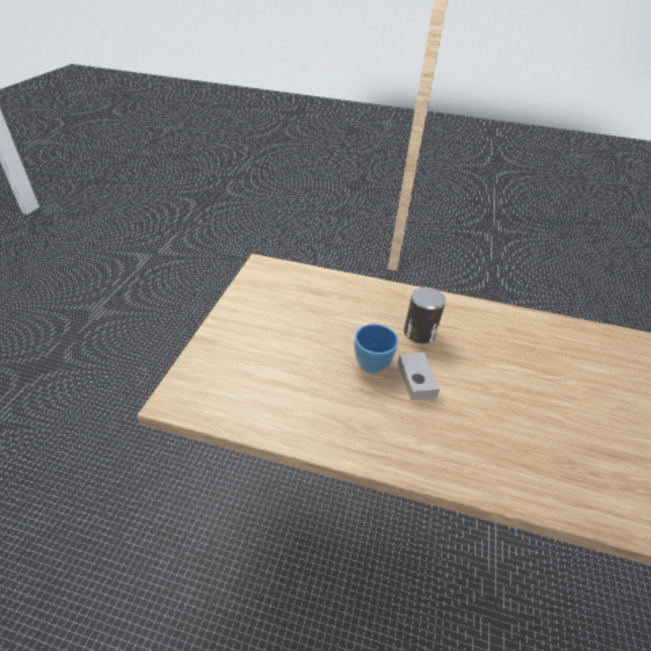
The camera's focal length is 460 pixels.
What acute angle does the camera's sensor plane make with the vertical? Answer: Approx. 42°
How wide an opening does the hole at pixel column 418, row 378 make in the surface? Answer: Approx. 2.8 cm
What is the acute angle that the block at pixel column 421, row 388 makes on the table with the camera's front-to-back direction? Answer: Approx. 11°
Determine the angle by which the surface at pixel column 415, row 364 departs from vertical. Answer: Approx. 90°
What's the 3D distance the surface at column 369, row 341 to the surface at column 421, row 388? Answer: Approx. 15.8 cm
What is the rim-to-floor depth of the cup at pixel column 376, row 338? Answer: Approx. 6.7 cm
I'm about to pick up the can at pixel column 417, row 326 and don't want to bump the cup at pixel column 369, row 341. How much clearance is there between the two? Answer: Approx. 6.9 cm
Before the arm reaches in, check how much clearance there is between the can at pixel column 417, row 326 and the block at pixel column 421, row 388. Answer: Approx. 5.0 cm
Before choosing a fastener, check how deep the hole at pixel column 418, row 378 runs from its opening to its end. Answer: Approx. 2.6 cm
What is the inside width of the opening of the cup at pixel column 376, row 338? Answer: Approx. 8.2 cm
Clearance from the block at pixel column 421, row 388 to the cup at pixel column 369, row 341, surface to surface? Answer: Approx. 1.3 cm
